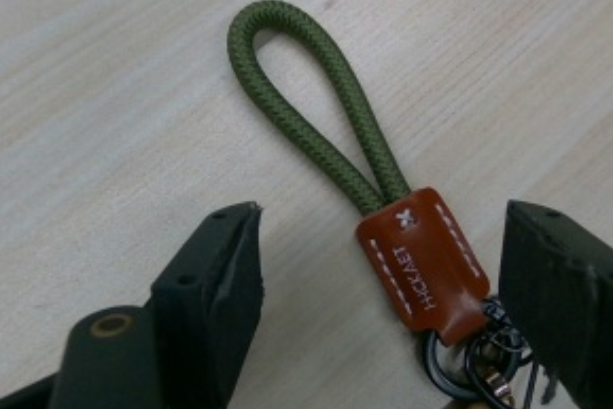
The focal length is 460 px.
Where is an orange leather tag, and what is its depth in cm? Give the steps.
Location: (431, 274)
Endpoints: (394, 204), (464, 338)
Size in the image = √((464 − 394)² + (338 − 204)²) = 151 px
True size ≈ 3.9 cm
Distance = focal length × true size / size in the image = 460 × 3.9 / 151 = 11.9 cm
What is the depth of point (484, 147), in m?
0.135
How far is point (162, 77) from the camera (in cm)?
12.6
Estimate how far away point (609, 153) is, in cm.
13.9
